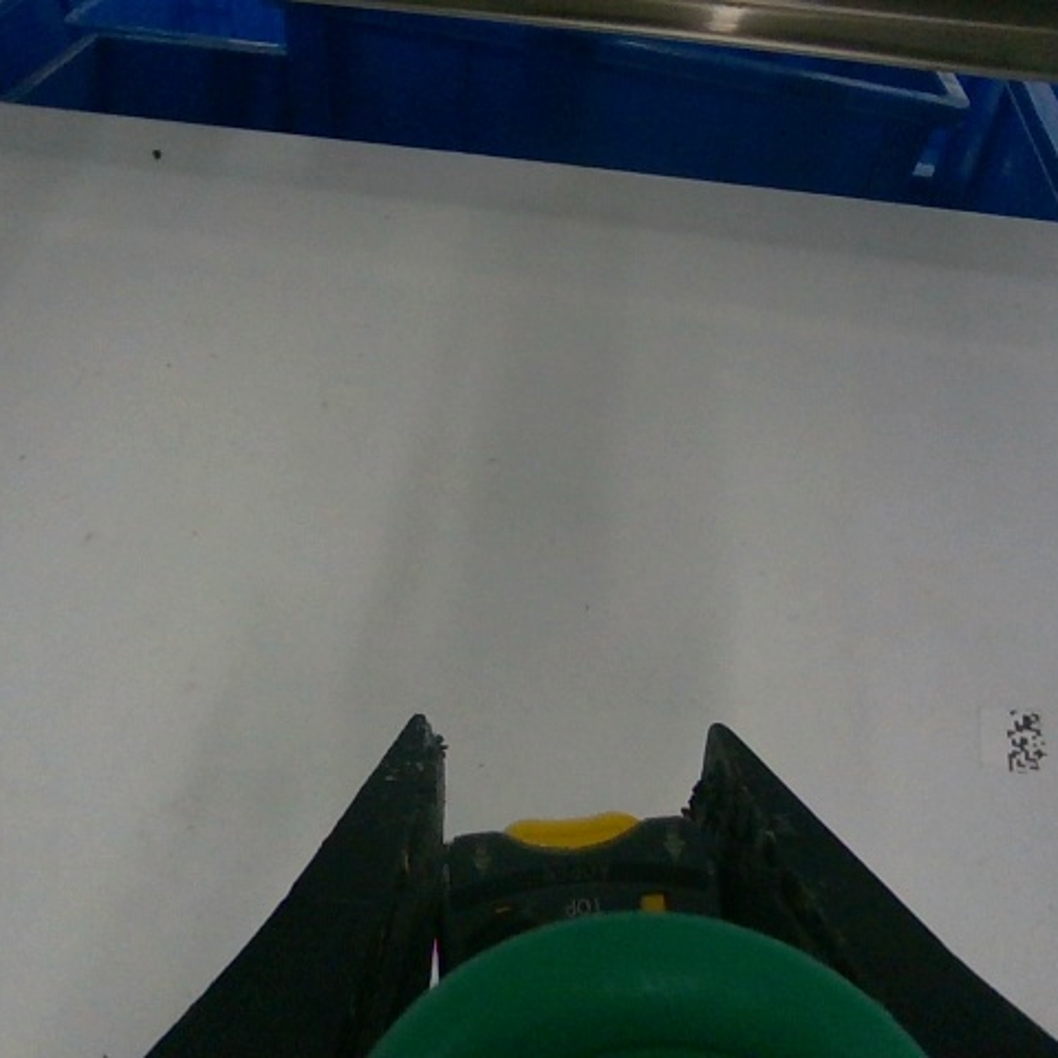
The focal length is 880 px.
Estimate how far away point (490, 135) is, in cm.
64.8
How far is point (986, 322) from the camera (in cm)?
33.7
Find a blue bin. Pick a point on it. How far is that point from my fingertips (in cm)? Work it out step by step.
Where the fingertips would meet: pixel (564, 746), depth ≈ 10.1 cm
Blue bin: pixel (569, 98), depth ≈ 61.7 cm
Ahead = object depth - fingertip depth = 61.7 - 10.1 = 51.6 cm
Right of the fingertips ≈ 5.0 cm
Down from the fingertips ≈ -34.0 cm
Distance = √(ahead² + right² + down²) = √(51.6² + 5.0² + (-34.0)²) = 62.0 cm
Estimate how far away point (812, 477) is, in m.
0.294
